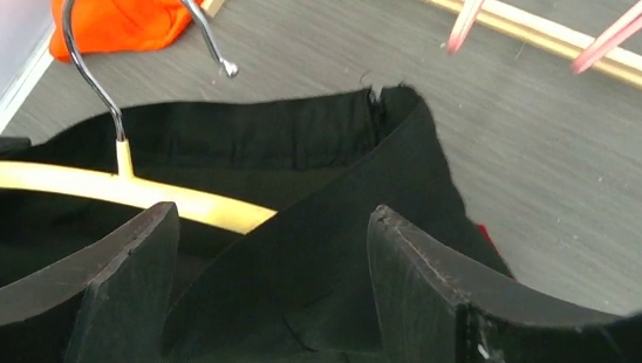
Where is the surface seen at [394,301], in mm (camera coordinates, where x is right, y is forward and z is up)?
(16, 117, -27)

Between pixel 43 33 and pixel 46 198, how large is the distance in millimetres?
624

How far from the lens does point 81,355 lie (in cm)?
7.5

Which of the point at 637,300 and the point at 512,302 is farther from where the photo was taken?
the point at 637,300

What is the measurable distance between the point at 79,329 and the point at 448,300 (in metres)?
0.057

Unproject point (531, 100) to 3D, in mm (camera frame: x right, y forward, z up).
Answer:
(226, 562, 89)

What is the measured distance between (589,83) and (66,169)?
541 mm

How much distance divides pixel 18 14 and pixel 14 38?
0.038m

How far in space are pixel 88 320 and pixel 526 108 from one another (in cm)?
55.7

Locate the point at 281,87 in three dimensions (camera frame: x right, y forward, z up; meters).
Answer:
(-0.049, 0.621, 0.117)

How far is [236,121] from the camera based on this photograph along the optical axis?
28.6cm

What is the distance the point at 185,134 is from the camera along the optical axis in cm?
28.3

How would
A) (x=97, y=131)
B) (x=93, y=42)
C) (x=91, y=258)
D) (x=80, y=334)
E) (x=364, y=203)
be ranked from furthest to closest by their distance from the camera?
(x=93, y=42) > (x=97, y=131) > (x=364, y=203) > (x=91, y=258) > (x=80, y=334)

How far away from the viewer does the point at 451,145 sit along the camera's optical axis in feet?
1.863

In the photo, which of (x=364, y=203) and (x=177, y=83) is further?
(x=177, y=83)

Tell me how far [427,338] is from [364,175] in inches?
3.63

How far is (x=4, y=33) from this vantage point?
710 mm

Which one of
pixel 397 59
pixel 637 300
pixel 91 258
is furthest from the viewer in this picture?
pixel 397 59

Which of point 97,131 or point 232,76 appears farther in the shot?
point 232,76

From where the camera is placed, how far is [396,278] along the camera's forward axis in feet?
0.377

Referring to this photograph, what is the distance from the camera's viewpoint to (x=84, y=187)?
0.581 feet

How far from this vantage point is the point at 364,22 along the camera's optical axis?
0.616 metres

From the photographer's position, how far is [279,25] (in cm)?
63.9
